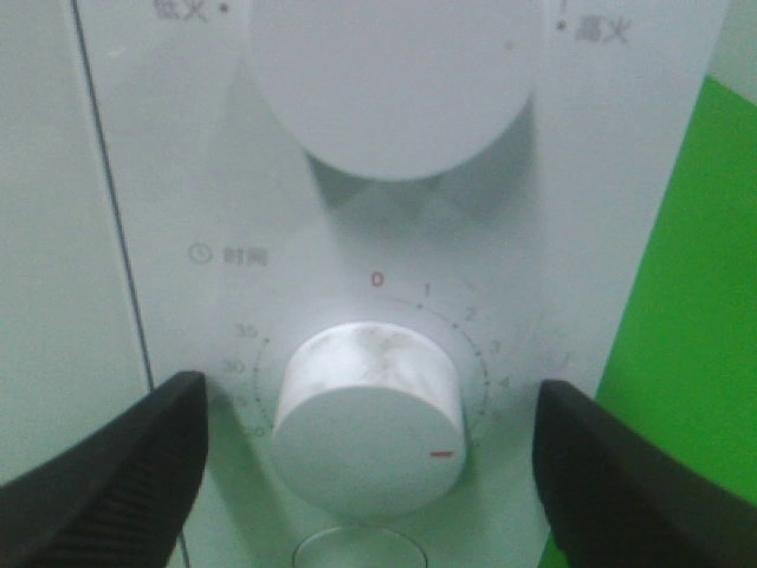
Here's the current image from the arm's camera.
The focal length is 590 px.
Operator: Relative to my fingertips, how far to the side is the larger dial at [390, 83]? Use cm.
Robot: Right 0.1 cm
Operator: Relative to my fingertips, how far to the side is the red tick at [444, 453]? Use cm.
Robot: Right 1.2 cm
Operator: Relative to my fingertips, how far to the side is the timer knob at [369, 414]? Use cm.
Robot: Left 0.2 cm
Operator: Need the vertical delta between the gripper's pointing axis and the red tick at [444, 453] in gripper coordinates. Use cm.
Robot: Down 0.2 cm
